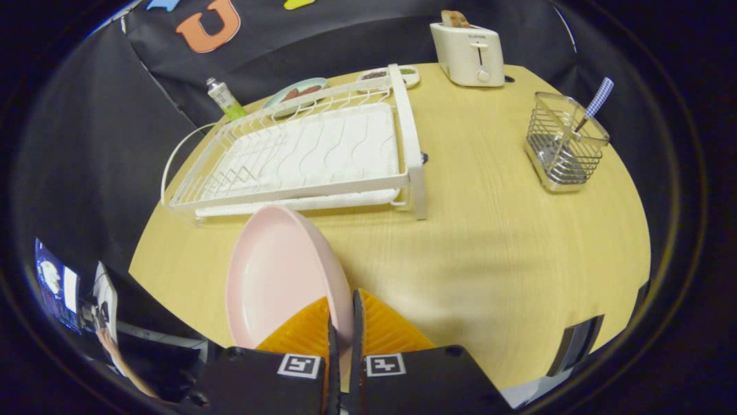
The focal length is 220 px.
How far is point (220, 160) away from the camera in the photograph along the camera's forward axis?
1.434 feet

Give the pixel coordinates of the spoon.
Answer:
(594, 106)

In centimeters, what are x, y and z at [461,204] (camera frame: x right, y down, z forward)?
(11.0, -0.5, 24.6)

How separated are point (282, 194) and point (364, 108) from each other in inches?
11.13

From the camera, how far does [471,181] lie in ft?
0.86

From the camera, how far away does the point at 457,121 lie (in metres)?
0.34

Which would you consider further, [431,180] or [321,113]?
[321,113]

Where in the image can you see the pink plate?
(275, 274)

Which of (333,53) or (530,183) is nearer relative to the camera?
(530,183)

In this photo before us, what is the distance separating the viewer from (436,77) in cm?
47.7

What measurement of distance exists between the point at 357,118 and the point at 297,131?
0.415 feet

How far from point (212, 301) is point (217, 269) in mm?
58

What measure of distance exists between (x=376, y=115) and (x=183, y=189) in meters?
0.39

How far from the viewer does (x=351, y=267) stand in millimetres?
226

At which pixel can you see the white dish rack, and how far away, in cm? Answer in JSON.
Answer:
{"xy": [306, 153], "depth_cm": 36.0}

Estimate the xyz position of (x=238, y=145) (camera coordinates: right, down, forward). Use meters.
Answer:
(-0.309, -0.172, 0.451)

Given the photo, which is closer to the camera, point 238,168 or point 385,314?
point 385,314

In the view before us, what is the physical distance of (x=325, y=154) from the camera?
1.131 ft

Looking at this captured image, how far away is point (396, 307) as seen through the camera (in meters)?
0.19

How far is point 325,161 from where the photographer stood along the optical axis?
335 mm
